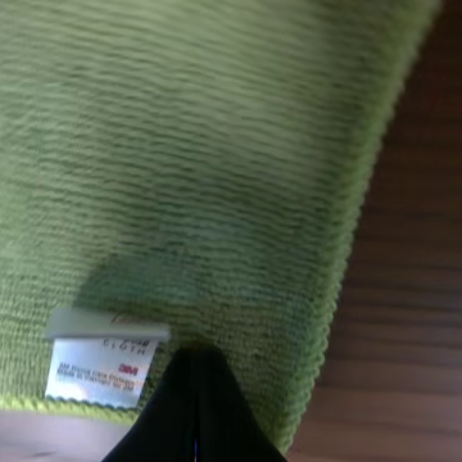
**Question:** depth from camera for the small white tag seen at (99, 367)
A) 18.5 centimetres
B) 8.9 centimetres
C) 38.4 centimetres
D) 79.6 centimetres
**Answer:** B

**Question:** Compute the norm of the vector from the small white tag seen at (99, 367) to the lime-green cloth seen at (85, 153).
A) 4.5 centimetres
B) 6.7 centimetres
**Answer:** A

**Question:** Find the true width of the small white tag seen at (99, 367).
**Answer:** 2.0 centimetres.

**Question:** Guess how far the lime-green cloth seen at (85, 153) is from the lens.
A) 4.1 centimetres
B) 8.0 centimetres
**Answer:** B

